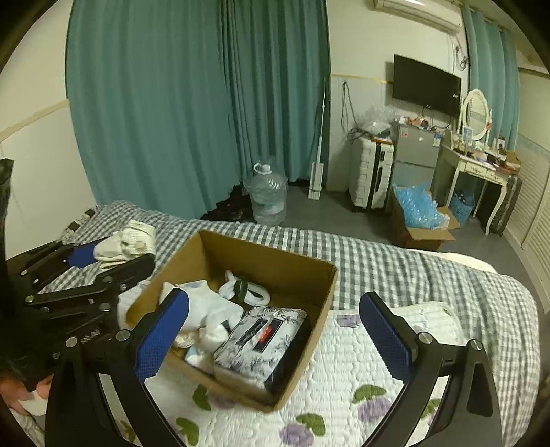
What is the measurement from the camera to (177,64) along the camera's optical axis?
92.3 cm

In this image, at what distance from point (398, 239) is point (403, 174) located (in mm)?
526

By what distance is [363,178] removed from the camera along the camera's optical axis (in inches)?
59.92

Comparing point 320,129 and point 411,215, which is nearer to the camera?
point 411,215

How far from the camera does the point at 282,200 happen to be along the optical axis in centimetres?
159.1

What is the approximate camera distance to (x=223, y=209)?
178.7 centimetres

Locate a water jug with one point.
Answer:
(268, 199)

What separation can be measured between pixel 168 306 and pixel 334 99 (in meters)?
1.981

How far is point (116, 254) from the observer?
0.142m

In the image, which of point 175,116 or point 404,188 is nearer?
point 175,116

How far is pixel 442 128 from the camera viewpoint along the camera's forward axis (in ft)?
4.387

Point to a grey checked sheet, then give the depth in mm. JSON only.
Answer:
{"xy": [395, 268], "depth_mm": 357}

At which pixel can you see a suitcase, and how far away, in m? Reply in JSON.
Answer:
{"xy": [371, 179], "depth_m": 1.503}

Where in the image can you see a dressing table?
[477, 171]

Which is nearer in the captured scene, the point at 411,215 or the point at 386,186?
the point at 411,215

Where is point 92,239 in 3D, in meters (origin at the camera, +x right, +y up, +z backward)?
(-0.540, -0.025, -0.455)

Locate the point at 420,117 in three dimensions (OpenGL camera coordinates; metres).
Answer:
(1.294, 1.004, -1.351)

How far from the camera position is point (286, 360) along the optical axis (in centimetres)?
19.2

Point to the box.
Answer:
(309,309)

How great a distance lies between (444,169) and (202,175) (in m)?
2.123

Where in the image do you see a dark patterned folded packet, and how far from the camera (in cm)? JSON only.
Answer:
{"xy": [261, 340], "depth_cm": 21.2}

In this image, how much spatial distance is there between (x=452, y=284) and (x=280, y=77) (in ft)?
6.586

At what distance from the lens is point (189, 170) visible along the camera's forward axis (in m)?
1.337
